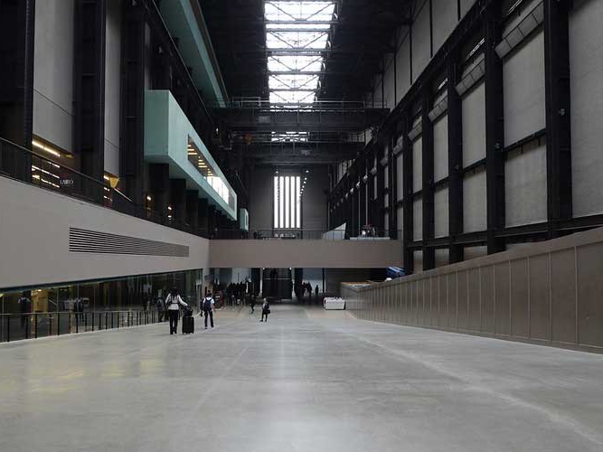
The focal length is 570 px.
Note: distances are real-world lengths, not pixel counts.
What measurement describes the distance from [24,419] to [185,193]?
3689 cm

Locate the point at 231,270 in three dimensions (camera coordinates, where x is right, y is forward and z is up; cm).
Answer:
(-949, 7688, -609)

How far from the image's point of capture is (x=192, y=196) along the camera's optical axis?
146 feet

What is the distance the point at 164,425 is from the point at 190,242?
3369 cm

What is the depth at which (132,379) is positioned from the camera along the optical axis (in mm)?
7646

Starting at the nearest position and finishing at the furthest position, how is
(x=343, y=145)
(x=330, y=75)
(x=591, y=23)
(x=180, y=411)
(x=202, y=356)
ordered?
(x=180, y=411), (x=202, y=356), (x=591, y=23), (x=330, y=75), (x=343, y=145)

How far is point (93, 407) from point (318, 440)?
102 inches

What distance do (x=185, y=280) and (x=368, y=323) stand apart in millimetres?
14648

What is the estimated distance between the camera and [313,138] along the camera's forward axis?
69260mm

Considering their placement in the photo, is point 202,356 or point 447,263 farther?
point 447,263

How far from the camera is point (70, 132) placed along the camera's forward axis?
75.1 ft

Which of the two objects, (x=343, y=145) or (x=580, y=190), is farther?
(x=343, y=145)

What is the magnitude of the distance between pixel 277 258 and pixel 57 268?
3195 cm

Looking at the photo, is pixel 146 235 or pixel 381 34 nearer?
pixel 146 235

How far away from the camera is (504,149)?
2635cm

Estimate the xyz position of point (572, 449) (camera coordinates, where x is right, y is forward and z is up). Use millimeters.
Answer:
(2176, 4617, -1797)

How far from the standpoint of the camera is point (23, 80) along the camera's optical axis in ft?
54.6

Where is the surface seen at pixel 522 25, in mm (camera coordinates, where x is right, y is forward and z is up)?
(9133, 23766, 8299)

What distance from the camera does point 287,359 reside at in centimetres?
999

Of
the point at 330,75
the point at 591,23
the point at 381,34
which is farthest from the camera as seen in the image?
the point at 330,75

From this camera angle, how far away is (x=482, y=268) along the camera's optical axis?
17.2 metres

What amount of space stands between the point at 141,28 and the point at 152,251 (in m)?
11.4

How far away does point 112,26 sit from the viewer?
2746cm
